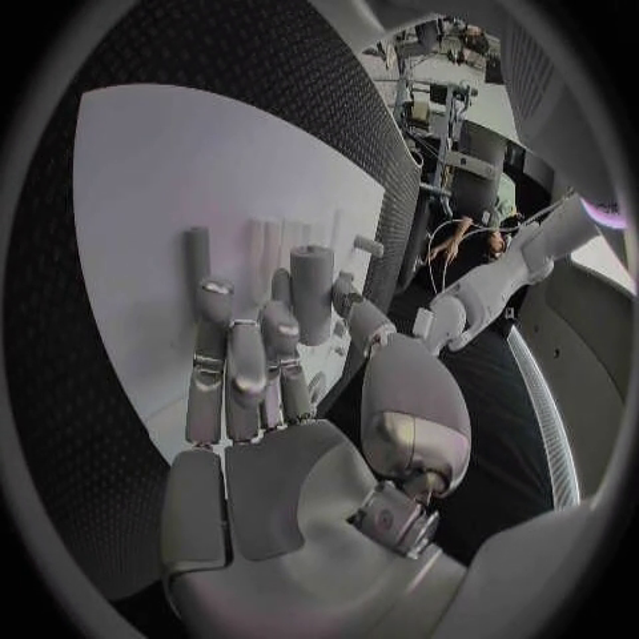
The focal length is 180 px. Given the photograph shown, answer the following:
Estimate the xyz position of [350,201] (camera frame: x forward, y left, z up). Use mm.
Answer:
(208, -47, 120)

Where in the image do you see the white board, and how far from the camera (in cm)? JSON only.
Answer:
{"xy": [173, 175], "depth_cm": 6.7}

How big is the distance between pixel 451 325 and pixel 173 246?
0.441 metres

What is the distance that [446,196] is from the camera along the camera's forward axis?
85.2cm

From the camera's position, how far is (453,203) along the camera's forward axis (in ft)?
2.829

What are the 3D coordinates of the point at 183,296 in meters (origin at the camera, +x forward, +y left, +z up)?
(0.097, 0.086, 0.011)

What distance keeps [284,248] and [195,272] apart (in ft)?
0.259

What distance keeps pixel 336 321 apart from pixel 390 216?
25.3 cm

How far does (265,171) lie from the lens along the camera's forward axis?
111 mm

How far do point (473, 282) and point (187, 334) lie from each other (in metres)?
0.497

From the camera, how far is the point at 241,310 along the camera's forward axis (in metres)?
0.141

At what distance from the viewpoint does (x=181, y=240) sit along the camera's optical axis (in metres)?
0.085

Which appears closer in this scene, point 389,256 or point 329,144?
point 329,144

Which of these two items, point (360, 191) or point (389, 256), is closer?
point (360, 191)

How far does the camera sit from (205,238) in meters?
0.088

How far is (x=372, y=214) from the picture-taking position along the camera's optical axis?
0.899 ft

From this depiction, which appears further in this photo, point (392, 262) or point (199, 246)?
point (392, 262)

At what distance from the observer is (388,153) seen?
257mm
